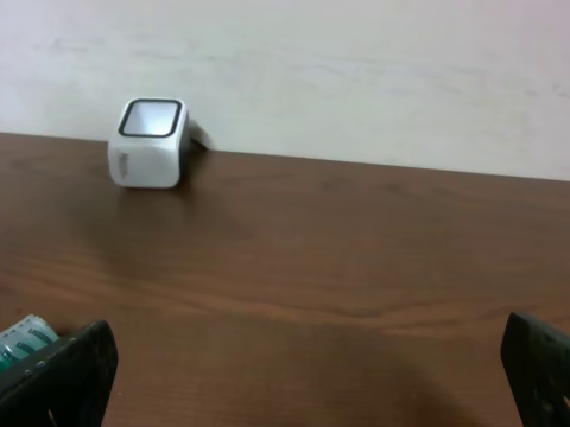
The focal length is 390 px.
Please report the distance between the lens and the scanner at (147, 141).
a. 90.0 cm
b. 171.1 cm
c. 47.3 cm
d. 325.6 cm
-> c.
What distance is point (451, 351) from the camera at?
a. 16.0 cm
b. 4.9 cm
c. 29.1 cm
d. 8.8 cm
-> c.
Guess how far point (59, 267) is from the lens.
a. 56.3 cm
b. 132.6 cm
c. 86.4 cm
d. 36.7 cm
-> d.
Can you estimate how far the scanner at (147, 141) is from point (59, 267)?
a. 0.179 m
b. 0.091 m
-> a.
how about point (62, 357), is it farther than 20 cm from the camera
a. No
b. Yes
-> a.
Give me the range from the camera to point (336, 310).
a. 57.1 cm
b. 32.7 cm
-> b.
